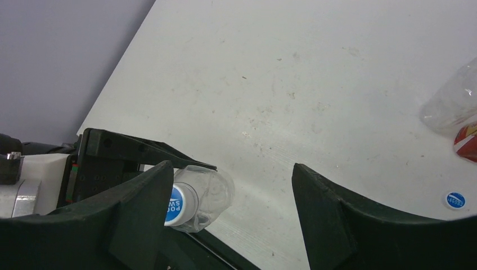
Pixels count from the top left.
Is it a move to the right to line the TCP up with the little white cap at (183,207)? -> no
How far back from the lens is the little white cap at (183,207)? [millimeters] A rough figure will do. -> 169
